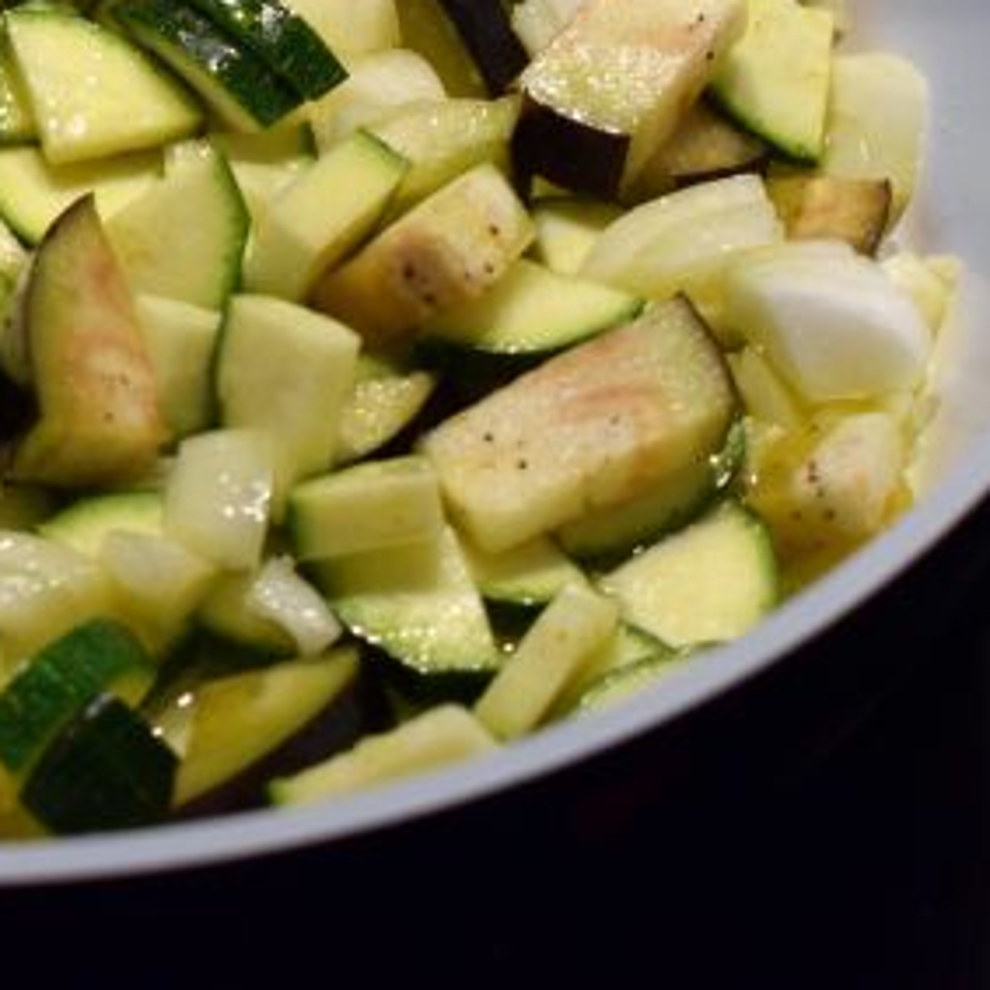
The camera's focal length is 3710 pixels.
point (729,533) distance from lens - 42.1 cm.
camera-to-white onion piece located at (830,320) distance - 42.7 cm.
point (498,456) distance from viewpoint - 41.9 cm.
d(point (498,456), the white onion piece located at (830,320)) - 4.3 cm.
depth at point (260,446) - 41.5 cm.
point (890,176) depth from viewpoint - 46.0 cm.
